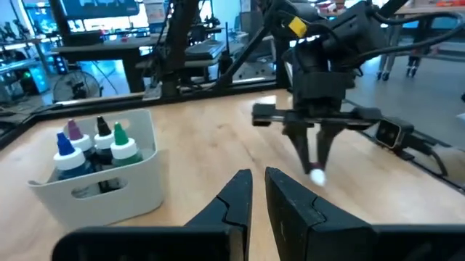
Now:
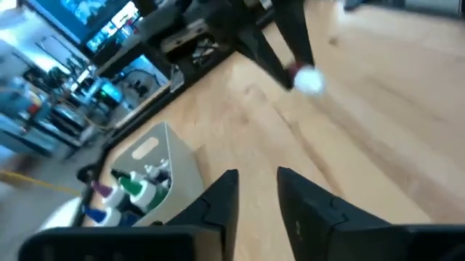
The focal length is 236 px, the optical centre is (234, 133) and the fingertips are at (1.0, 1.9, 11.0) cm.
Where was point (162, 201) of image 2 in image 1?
[137, 162]
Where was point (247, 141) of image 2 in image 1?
[212, 158]
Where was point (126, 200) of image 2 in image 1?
[93, 150]
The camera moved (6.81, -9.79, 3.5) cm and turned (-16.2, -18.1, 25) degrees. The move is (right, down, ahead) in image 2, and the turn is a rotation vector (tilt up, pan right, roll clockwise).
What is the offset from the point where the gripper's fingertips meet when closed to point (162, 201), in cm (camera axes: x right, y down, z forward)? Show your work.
In image 1: (137, 162)
Lens distortion: small
Corrected for the turn = (137, 162) rotated by (16.2, 18.1, -25) degrees = (221, 117)
Shift in y = 117 - 201 = -84 px
Pixels from centre = 117 - 133 = -16 px
Depth = (focal length * move down - pixels from centre * move ahead) / shift = (236 * (-9.79) - (-16) * 3.5) / (-84) = (-2310.44 - (-56)) / (-84) = -2254.44 / (-84) = 26.8 cm
Right of the camera = (x - centre x) * depth / focal length = (162 - 234) * 26.8 / 236 = -8.2 cm
Down from the camera = (y - centre y) * depth / focal length = (201 - 133) * 26.8 / 236 = 7.7 cm
Offset = (right, down, depth) - fingertips = (-8.2, 7.7, 26.8) - (1.0, 1.9, 11.0) = (-9.2, 5.8, 15.8) cm
Is that point where the fingertips would close? no
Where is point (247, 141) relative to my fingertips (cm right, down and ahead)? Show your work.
In image 1: (212, 158)
Lens distortion: small
Corrected for the turn = (212, 158) rotated by (16.2, 18.1, -25) degrees = (284, 83)
Shift in y = 83 - 141 = -58 px
Pixels from centre = 83 - 133 = -50 px
Depth = (focal length * move down - pixels from centre * move ahead) / shift = (236 * (-9.79) - (-50) * 3.5) / (-58) = (-2310.44 - (-175)) / (-58) = -2135.44 / (-58) = 36.8 cm
Right of the camera = (x - centre x) * depth / focal length = (247 - 234) * 36.8 / 236 = 2.0 cm
Down from the camera = (y - centre y) * depth / focal length = (141 - 133) * 36.8 / 236 = 1.2 cm
Offset = (right, down, depth) - fingertips = (2.0, 1.2, 36.8) - (1.0, 1.9, 11.0) = (1.0, -0.7, 25.8) cm
Is that point where the fingertips would close? no
